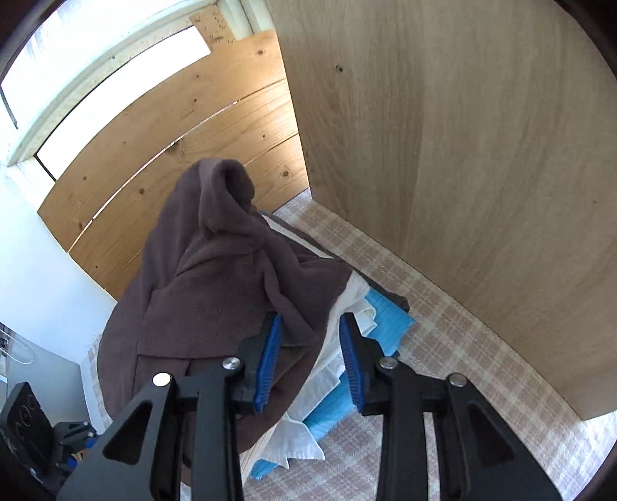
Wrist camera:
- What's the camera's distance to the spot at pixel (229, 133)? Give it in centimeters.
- 28.3 centimeters
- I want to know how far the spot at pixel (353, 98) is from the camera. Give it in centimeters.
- 17.4 centimeters
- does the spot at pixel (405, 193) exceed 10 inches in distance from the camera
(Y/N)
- N
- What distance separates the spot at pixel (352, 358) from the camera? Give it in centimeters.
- 8.1 centimeters
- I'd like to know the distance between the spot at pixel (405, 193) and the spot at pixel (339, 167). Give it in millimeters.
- 94 millimeters
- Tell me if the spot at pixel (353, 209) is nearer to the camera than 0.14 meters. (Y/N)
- N
